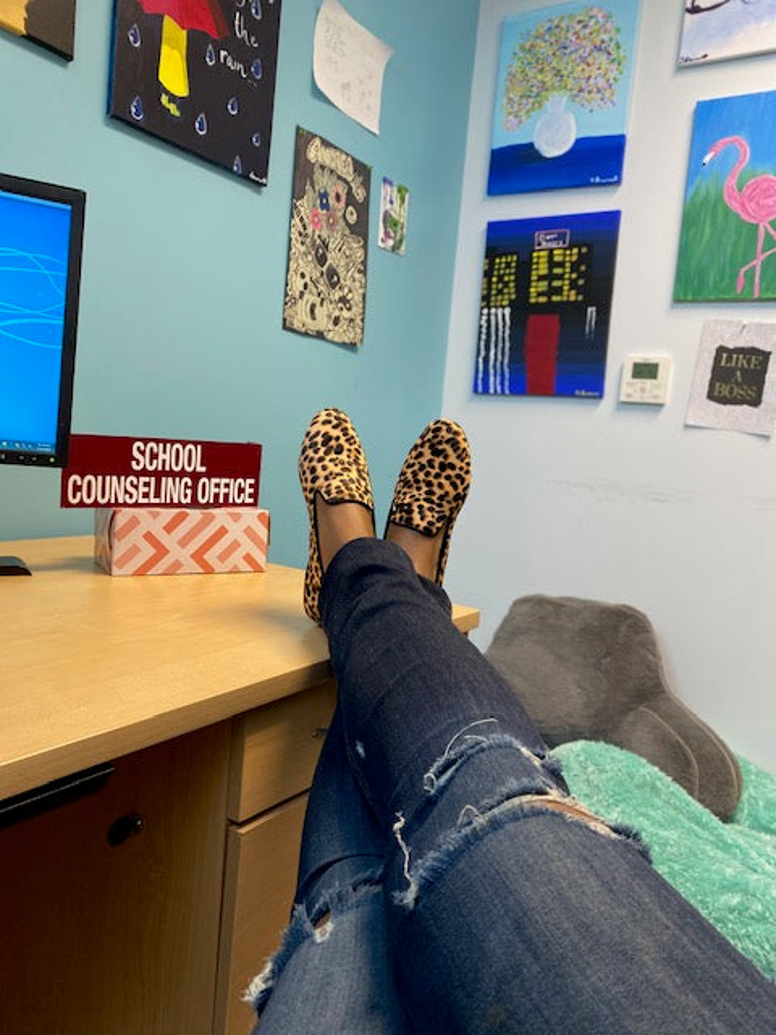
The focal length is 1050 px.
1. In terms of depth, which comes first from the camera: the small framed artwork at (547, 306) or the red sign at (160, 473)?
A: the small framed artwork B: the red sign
B
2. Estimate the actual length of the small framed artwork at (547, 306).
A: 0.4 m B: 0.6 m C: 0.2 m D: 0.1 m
A
